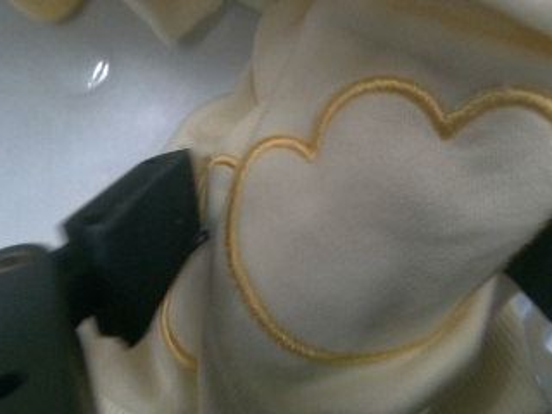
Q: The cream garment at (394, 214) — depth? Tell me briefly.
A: The z-distance from the camera to the cream garment at (394, 214) is 2.6 inches.
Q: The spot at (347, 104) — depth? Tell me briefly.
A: The z-distance from the camera to the spot at (347, 104) is 2.7 inches.
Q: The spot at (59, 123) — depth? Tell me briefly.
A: The z-distance from the camera to the spot at (59, 123) is 4.2 inches.
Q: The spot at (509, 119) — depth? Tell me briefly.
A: The z-distance from the camera to the spot at (509, 119) is 2.3 inches.
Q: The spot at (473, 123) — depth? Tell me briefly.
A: The z-distance from the camera to the spot at (473, 123) is 2.4 inches.
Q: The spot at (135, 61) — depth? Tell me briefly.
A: The z-distance from the camera to the spot at (135, 61) is 4.1 inches.
